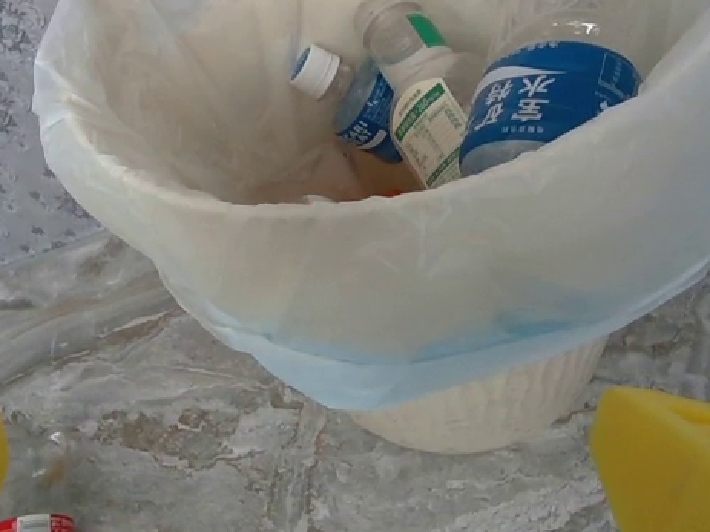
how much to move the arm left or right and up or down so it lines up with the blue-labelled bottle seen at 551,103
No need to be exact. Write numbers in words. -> Right by ninety millimetres and up by twelve millimetres.
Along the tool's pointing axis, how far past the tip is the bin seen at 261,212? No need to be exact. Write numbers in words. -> Seventy-six millimetres.
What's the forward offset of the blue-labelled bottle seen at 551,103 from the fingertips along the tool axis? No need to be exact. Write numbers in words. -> One hundred thirty-three millimetres.
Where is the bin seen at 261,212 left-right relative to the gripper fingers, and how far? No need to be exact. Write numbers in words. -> Left by nine millimetres.
